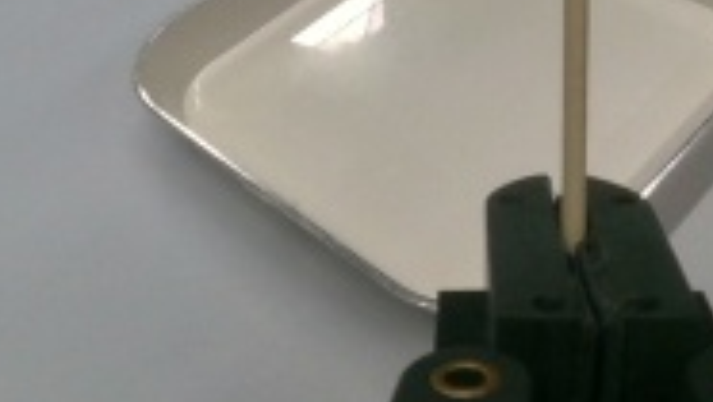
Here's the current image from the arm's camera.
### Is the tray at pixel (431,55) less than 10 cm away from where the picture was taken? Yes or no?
No.

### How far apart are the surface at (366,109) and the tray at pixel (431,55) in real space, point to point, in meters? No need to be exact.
Best guess: 0.03 m.

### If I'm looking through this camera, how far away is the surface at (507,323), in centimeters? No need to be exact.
Roughly 8 cm from the viewpoint.

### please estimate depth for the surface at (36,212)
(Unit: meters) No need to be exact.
I'd say 0.24 m.

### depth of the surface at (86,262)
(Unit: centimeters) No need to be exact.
Roughly 23 cm.

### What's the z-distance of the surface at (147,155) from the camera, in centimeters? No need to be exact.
It's about 25 cm away.

